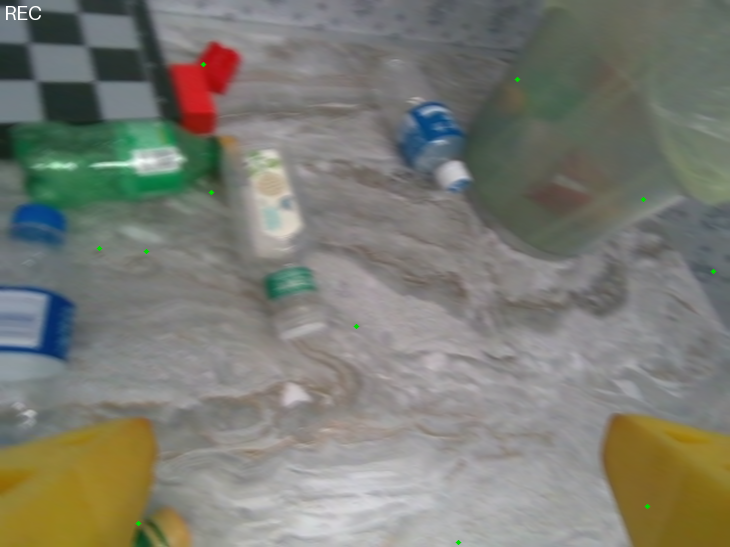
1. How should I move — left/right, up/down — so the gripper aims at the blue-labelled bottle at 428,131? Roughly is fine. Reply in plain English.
The horizontal and vertical correction to target the blue-labelled bottle at 428,131 is 53 millimetres right and 6 millimetres up.
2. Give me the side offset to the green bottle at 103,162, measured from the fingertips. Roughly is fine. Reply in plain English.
The arm's lateral step to align the jaws with the green bottle at 103,162 is 197 millimetres left.
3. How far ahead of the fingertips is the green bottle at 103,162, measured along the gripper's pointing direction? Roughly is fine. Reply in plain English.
Only counting the approach direction, the green bottle at 103,162 is forward of the fingertip plane by 251 millimetres.
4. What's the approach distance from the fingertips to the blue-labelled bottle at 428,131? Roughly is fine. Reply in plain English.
The fingertips would come level with the blue-labelled bottle at 428,131 after a forward move of 411 millimetres.
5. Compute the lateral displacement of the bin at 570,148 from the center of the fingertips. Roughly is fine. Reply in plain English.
The side offset from the fingertips to the bin at 570,148 works out to 171 millimetres right.
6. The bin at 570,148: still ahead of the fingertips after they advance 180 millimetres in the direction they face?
Yes
